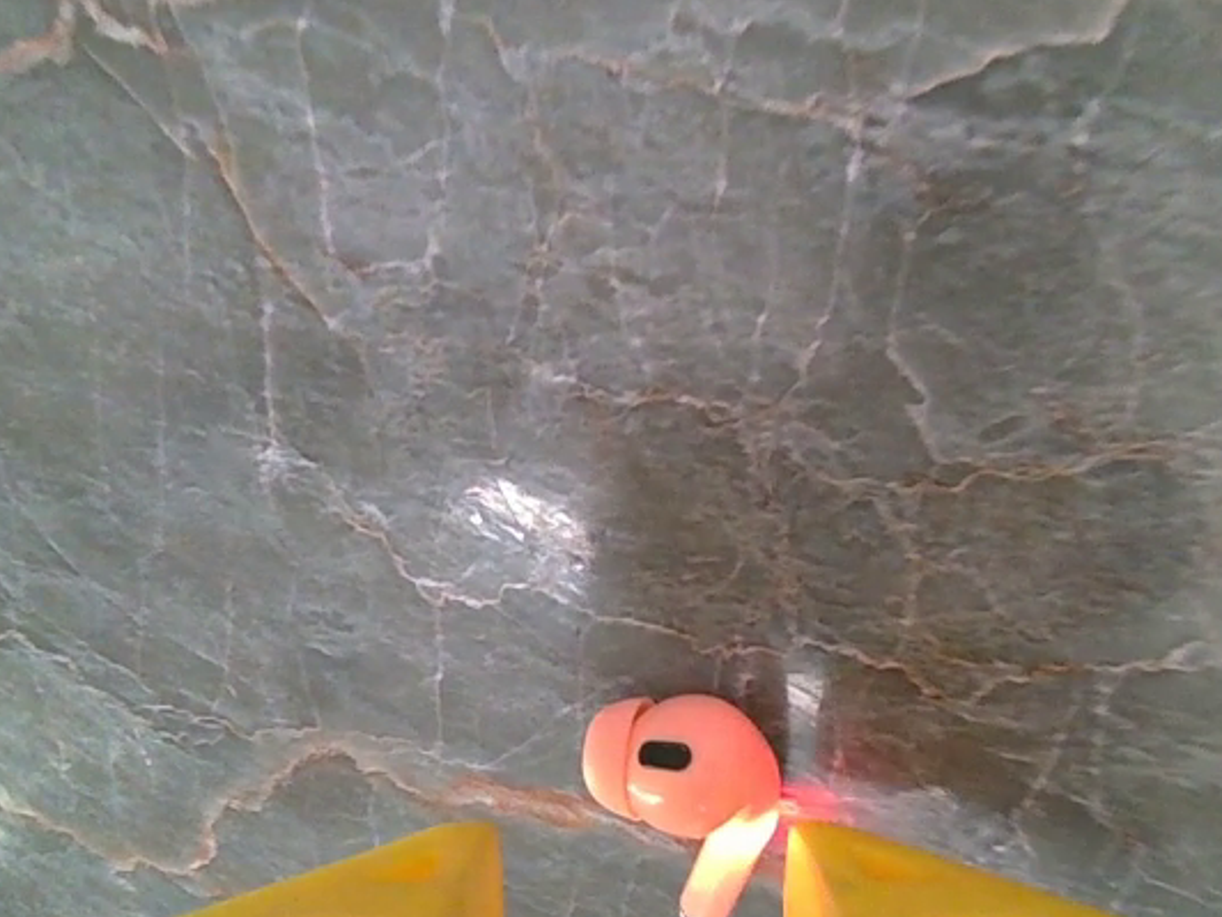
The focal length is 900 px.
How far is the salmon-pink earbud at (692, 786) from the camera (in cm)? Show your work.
Actual size ≈ 2.5 cm
Opposite edges: (628, 699), (753, 867)
Size in pixels = sqrt((753 - 628)^2 + (867 - 699)^2) = 209 px
Distance = focal length * actual size / size in pixels = 900 * 2.5 / 209 = 10.8 cm
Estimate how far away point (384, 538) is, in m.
0.110
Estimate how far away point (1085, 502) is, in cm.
8.5
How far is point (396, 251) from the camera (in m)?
0.097
